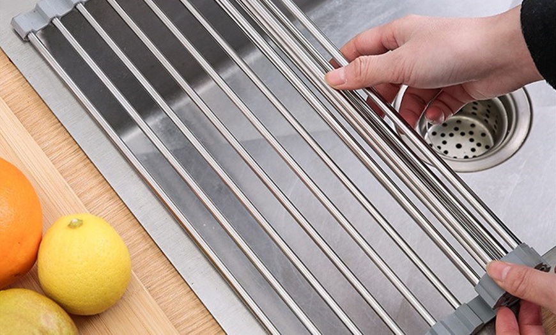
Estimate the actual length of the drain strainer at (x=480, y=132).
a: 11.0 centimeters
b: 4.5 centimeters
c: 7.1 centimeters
a

